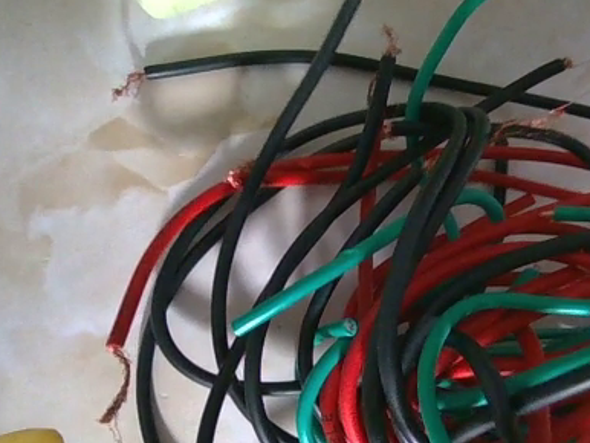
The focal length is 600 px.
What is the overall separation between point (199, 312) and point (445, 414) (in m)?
0.06

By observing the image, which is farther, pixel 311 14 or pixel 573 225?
pixel 311 14

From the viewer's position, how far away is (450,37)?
0.425 ft

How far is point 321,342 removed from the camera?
129mm

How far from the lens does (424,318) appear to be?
97mm

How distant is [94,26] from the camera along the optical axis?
0.464 ft

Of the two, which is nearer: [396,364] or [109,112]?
[396,364]

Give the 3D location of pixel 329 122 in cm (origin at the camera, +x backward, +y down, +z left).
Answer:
(-14.4, -2.3, -0.8)

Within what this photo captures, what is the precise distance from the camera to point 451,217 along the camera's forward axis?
113 millimetres

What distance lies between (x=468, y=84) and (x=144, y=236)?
0.09 meters

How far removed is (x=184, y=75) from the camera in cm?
14.3

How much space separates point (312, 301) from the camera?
122 mm

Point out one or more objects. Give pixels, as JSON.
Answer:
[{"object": "cables", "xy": [466, 333]}]

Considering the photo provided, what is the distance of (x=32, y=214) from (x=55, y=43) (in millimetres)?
39

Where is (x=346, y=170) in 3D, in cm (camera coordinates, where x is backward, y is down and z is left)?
(-13.3, -1.1, -1.1)

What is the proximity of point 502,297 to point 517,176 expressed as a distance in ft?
0.18

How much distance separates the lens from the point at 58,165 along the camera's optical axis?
0.449ft
